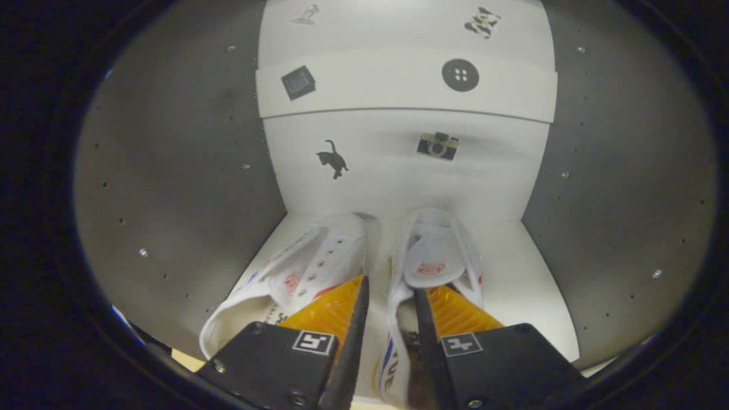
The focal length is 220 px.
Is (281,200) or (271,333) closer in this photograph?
(271,333)

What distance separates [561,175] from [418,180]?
16.5 cm

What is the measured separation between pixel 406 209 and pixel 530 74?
0.237 metres

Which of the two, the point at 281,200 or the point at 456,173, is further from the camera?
the point at 281,200

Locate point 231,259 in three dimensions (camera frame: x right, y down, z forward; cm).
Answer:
(-14.3, 6.6, 19.9)

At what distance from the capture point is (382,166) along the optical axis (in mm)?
239

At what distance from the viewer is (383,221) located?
280 mm

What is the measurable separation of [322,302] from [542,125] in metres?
0.280

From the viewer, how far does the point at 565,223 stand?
0.156 meters

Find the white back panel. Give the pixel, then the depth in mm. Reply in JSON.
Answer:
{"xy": [406, 169], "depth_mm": 237}

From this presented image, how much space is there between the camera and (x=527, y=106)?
0.533ft

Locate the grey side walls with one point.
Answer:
[176, 169]

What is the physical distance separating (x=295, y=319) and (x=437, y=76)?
0.802ft

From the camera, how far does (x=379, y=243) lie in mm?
253

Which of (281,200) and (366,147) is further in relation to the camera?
(281,200)

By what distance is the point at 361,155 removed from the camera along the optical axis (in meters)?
0.236

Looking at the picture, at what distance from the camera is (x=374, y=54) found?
0.168 m

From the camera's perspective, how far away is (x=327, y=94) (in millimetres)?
200

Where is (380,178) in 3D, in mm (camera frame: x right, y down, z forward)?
(18, -34, 249)
